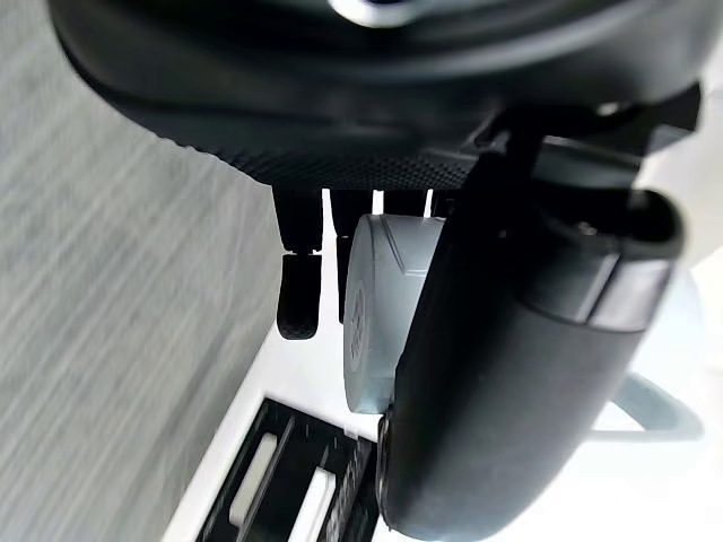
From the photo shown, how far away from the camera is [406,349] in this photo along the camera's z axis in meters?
0.063

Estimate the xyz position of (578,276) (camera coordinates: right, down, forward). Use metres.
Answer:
(0.022, -0.001, 0.038)

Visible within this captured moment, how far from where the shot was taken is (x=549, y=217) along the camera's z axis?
39 mm

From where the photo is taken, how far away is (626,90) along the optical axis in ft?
0.139

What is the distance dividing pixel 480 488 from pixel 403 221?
7.7cm

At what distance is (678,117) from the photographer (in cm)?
4.4

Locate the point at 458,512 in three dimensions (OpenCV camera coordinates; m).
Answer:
(0.014, 0.041, 0.061)

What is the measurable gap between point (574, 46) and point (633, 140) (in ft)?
0.046

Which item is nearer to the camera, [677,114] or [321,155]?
[677,114]

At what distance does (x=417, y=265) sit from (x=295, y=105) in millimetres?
56

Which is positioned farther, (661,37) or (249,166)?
(249,166)

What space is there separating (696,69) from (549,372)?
1.69 inches

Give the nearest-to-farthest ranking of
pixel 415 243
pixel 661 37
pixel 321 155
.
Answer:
pixel 661 37 < pixel 321 155 < pixel 415 243

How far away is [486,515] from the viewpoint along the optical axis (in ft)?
0.199

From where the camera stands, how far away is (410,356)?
0.198ft

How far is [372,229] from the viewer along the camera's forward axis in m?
0.105

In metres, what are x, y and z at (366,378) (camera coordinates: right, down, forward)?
(-0.003, 0.023, 0.084)

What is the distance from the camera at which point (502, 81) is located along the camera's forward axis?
0.042 metres

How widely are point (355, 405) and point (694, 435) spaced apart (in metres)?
0.086

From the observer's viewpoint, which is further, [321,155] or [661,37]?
[321,155]

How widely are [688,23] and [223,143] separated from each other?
6.9cm

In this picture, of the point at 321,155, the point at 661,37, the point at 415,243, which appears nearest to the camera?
the point at 661,37

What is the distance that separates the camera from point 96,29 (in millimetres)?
41
